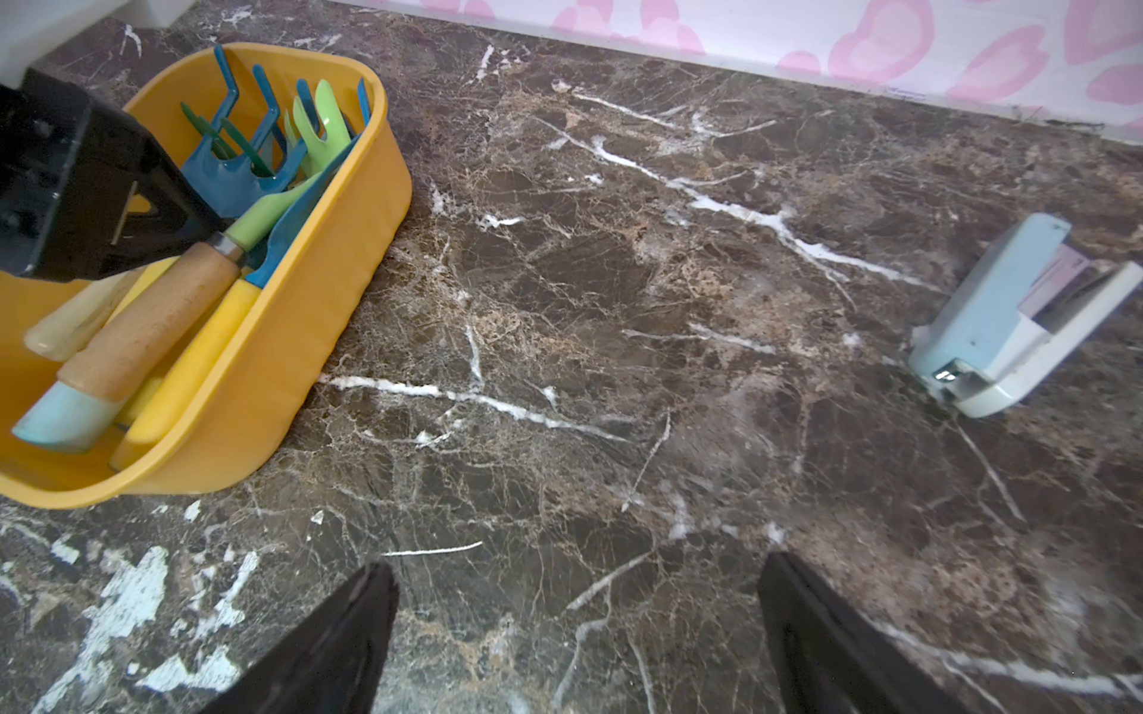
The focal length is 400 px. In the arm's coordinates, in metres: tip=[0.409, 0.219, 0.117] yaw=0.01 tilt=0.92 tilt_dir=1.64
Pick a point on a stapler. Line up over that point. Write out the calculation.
Stapler: pixel (1033, 298)
Going straight down, the gripper lands at: (596, 579)
Error right in the image ≈ 0.211 m
Error up in the image ≈ 0.113 m
Image right, in the arm's axes = (cos(yaw), sin(yaw)) = (cos(0.01), sin(0.01)) = (1.000, 0.010)
Image up, in the arm's axes = (-sin(yaw), cos(yaw)) = (-0.010, 1.000)
Move = error right * image right + error up * image up = 0.211 * (1.000, 0.010) + 0.113 * (-0.010, 1.000) = (0.210, 0.115) m
New position = tip + move = (0.409, 0.219) + (0.210, 0.115) = (0.619, 0.334) m
Distance to move = sqrt(0.210^2 + 0.115^2) = 0.239 m
Lined up already (within 0.02 m)? 0.239 >= 0.02, so no
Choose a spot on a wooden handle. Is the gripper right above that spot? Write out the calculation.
Wooden handle: pixel (109, 370)
Going straight down, the gripper lands at: (596, 579)
Error right in the image ≈ -0.217 m
Error up in the image ≈ 0.079 m
Image right, in the arm's axes = (cos(yaw), sin(yaw)) = (cos(0.01), sin(0.01)) = (1.000, 0.010)
Image up, in the arm's axes = (-sin(yaw), cos(yaw)) = (-0.010, 1.000)
Move = error right * image right + error up * image up = -0.217 * (1.000, 0.010) + 0.079 * (-0.010, 1.000) = (-0.218, 0.077) m
New position = tip + move = (0.409, 0.219) + (-0.218, 0.077) = (0.191, 0.296) m
Distance to move = sqrt((-0.218)^2 + 0.077^2) = 0.231 m
Lined up (within 0.02 m)? 0.231 >= 0.02, so no
